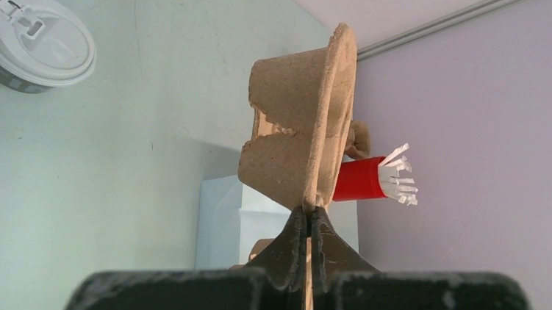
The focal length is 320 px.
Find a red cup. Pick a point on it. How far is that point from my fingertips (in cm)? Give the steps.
Where the fingertips would meet: at (310, 213), depth ~ 14.9 cm
Red cup: at (358, 186), depth ~ 79.6 cm
Forward = object depth - fingertip depth = 79.6 - 14.9 = 64.7 cm
Right of the fingertips ~ 11.5 cm
Down from the fingertips ~ 1.1 cm
Distance = sqrt(forward**2 + right**2 + down**2) = sqrt(64.7**2 + 11.5**2 + 1.1**2) = 65.7 cm
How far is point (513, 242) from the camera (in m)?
0.772
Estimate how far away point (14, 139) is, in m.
0.357
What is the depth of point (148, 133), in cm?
48.1
